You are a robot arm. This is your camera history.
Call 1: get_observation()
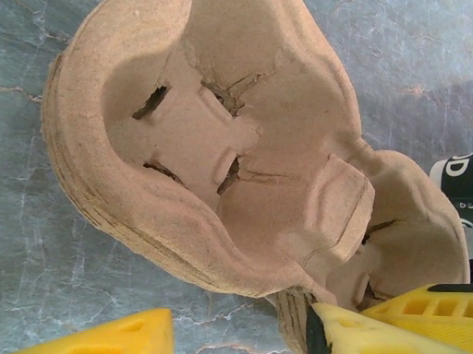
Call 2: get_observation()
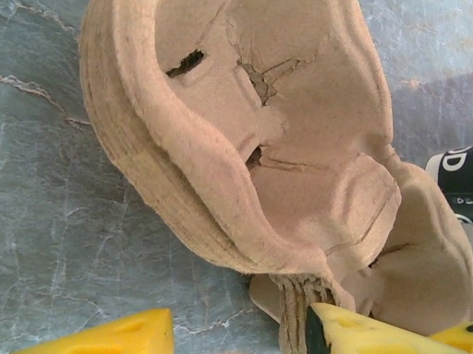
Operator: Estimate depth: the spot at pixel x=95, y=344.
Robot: ~7.0 cm
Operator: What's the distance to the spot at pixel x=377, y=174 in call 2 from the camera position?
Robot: ~12.8 cm
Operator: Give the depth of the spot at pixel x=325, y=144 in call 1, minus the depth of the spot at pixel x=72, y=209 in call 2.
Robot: 2.4 cm
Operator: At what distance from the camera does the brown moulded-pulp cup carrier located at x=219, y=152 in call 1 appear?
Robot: ~15.9 cm
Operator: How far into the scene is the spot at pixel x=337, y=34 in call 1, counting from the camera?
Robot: ~25.9 cm
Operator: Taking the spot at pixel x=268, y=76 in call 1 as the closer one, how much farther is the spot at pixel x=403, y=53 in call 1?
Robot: ~17.1 cm
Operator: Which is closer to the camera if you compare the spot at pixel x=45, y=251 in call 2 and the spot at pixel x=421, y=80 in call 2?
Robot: the spot at pixel x=45, y=251 in call 2
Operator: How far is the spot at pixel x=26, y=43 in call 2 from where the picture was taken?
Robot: ~12.1 cm
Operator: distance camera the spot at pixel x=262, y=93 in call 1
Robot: ~15.6 cm
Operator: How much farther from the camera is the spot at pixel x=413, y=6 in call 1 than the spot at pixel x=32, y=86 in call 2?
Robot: 21.6 cm
